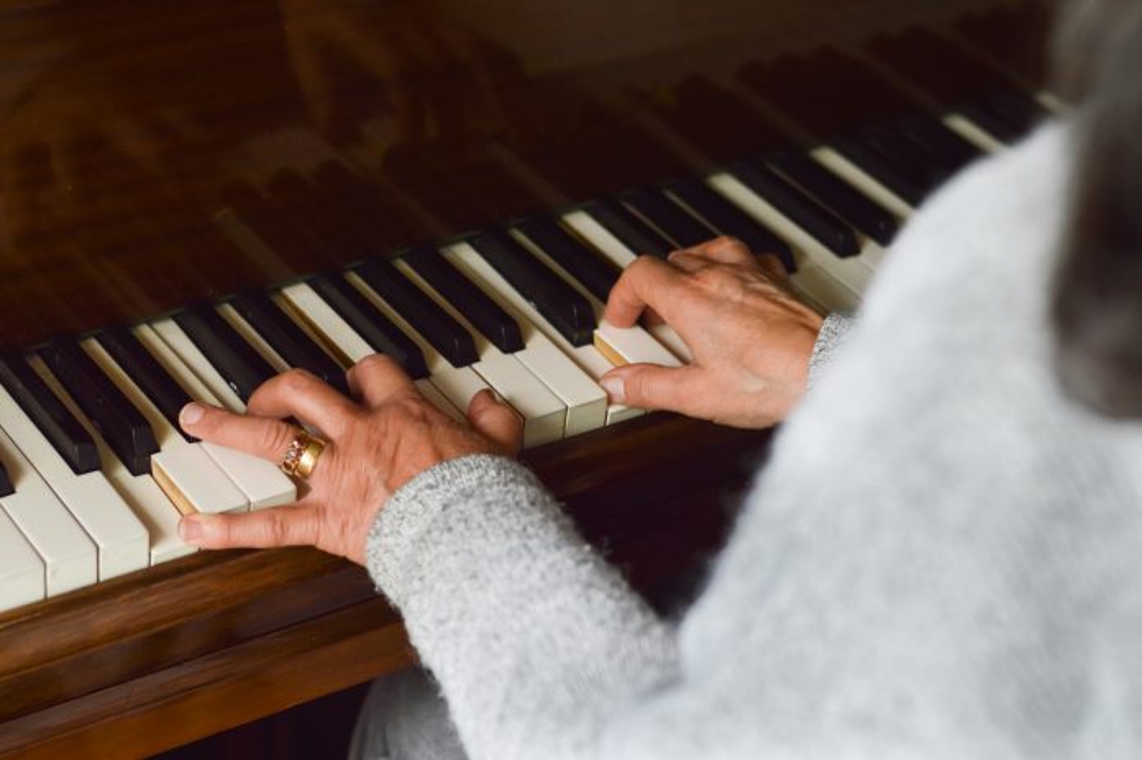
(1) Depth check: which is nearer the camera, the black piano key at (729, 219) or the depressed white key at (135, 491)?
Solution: It's the depressed white key.
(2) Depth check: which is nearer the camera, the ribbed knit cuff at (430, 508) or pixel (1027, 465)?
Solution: It's pixel (1027, 465).
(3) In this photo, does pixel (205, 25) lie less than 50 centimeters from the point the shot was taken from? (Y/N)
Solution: N.
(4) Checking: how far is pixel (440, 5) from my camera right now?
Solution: Pixel (440, 5) sits about 109.0 centimeters away.
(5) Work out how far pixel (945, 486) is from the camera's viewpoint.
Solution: Approximately 75.6 centimeters.
